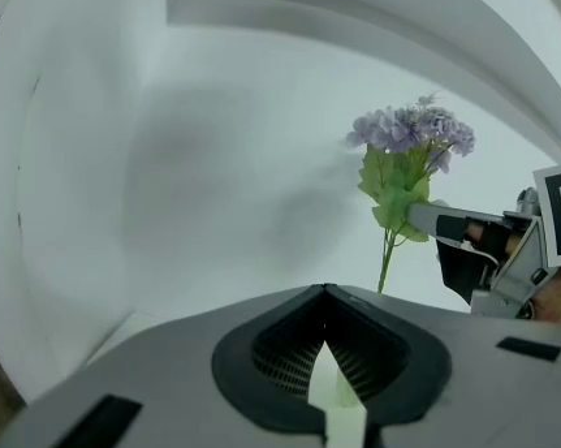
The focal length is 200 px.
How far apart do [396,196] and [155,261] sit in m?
0.40

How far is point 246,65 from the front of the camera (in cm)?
28.1

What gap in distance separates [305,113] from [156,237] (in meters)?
0.34

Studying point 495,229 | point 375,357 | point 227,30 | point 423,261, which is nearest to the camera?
point 375,357

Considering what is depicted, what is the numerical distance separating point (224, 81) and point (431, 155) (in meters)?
0.34

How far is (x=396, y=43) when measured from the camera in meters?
0.26

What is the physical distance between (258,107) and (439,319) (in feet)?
1.15

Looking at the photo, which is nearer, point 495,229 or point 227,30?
point 495,229

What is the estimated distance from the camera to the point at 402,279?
372 millimetres

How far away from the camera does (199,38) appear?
0.27 meters

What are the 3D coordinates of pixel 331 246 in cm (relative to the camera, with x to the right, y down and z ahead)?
(9.3, 4.4, 35.8)

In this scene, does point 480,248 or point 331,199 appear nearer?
point 480,248

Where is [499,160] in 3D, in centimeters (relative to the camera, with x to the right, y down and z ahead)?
(58.6, -15.0, 31.4)

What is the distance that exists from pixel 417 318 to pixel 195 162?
1.159 feet

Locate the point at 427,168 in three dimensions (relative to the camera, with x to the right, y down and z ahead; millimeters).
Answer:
(167, -60, 179)

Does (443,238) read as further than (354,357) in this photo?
Yes

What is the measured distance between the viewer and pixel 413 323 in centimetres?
6.1

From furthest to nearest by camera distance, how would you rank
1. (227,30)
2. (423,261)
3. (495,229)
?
(423,261) → (227,30) → (495,229)

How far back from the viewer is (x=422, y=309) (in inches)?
2.75

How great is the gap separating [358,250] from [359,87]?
0.31 m

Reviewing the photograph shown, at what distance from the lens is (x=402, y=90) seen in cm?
28.5

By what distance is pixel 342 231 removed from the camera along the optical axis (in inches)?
13.84

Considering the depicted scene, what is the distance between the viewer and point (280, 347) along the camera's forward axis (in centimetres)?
7.9
